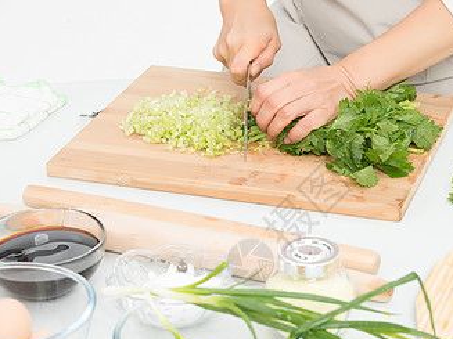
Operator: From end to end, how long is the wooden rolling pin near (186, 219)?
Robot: around 349 millimetres
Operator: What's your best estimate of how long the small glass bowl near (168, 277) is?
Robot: around 115 millimetres
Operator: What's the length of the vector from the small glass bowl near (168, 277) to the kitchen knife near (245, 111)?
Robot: around 302 millimetres
